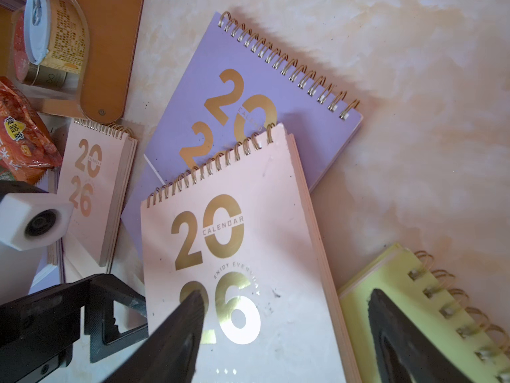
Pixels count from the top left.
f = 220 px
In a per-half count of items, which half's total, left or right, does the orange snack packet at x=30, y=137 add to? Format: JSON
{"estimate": "left"}
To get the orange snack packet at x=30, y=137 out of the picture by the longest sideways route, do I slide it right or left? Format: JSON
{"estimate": "right"}
